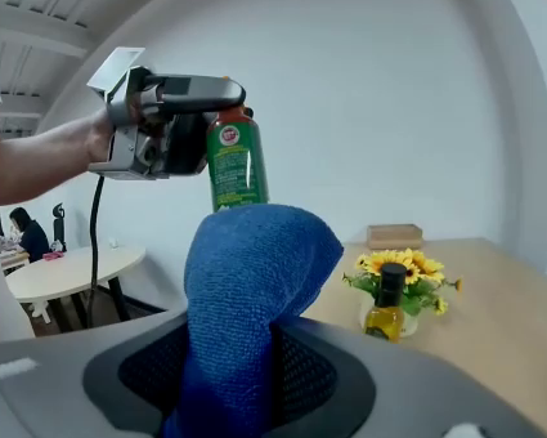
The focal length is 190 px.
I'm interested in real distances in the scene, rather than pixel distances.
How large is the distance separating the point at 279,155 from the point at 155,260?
1215 millimetres

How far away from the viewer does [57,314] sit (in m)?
0.793

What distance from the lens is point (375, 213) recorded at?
0.892m

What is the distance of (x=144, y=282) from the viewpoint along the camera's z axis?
4.654 feet

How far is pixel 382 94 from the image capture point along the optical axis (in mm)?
777

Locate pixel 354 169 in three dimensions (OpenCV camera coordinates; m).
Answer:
(0.376, -0.223, 0.879)

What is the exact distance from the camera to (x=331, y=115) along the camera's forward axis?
33.47 inches

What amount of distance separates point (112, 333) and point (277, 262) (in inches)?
3.22

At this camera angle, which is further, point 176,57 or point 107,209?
point 107,209

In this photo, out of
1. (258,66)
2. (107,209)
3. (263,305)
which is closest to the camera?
(263,305)

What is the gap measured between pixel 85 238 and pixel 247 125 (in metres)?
2.436

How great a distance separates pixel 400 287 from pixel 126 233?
1.799 meters

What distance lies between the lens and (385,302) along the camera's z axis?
23.7 cm

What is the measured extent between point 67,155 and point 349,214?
3.231 ft

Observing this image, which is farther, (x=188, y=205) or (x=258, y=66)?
(x=188, y=205)

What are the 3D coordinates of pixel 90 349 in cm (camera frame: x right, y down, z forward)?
(-6.1, 4.7, 4.1)

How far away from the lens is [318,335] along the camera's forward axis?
79mm

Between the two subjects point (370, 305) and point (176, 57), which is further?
point (176, 57)

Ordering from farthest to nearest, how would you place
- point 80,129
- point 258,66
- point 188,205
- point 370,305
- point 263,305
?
point 188,205
point 258,66
point 370,305
point 80,129
point 263,305

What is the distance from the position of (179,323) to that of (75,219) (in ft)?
8.594

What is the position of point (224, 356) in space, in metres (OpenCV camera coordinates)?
(-0.020, 0.063, 0.076)

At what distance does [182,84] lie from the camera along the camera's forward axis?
0.149 meters

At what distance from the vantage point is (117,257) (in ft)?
3.064
